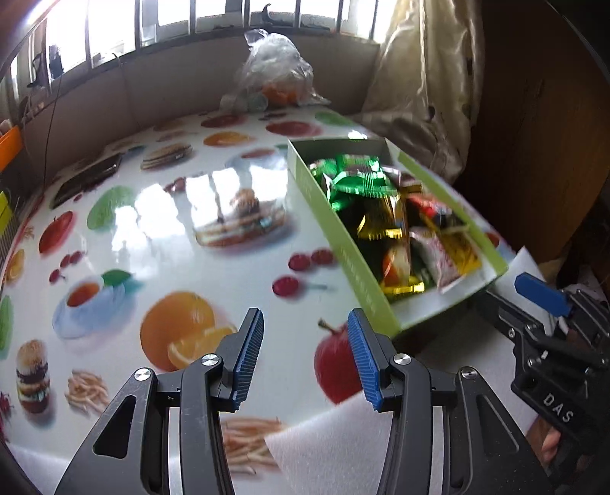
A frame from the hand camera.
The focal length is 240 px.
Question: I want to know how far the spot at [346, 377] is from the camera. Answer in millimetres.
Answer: 140

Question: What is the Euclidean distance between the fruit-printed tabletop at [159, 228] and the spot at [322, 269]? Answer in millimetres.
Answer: 172

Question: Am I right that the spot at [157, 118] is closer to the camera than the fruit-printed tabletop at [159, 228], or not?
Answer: No

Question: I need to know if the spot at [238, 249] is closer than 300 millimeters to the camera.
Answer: Yes

